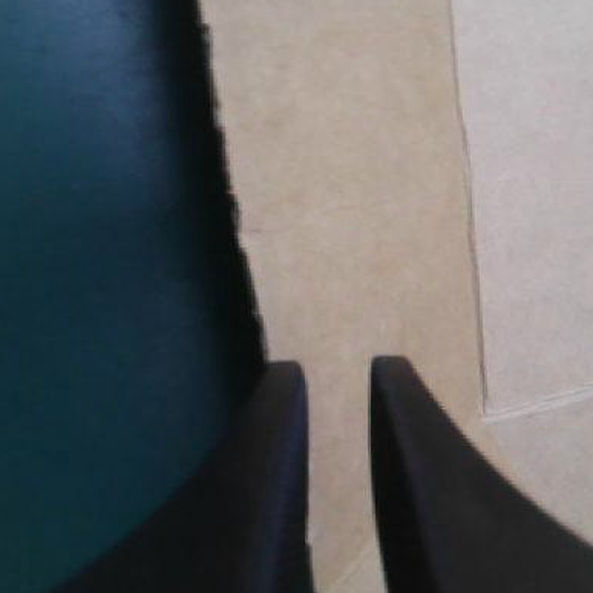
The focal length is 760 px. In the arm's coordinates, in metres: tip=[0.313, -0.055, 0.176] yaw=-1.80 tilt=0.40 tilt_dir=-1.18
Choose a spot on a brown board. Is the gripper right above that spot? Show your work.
Brown board: at (584, 118)
Spot straight below the gripper: (216, 280)
Error right in the picture ≈ 0.122 m
Error up in the picture ≈ 0.044 m
Picture right, in the arm's axes = (cos(yaw), sin(yaw)) = (cos(-1.80), sin(-1.80)) = (-0.227, -0.974)
Picture up, in the arm's axes = (-sin(yaw), cos(yaw)) = (0.974, -0.227)
Move = error right × picture right + error up × picture up = 0.122 × (-0.227, -0.974) + 0.044 × (0.974, -0.227) = (0.015, -0.129) m
New position = tip + move = (0.313, -0.055) + (0.015, -0.129) = (0.328, -0.184) m
Length of the move = √(0.015² + (-0.129)²) = 0.130 m
Lined up (within 0.02 m)? 0.130 ≥ 0.02, so no
